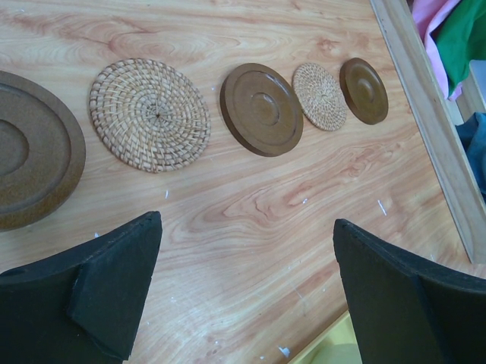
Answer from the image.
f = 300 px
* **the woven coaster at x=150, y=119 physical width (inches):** 4.2
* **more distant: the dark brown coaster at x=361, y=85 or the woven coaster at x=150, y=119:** dark brown coaster
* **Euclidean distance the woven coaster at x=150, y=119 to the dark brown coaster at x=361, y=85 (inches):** 13.9
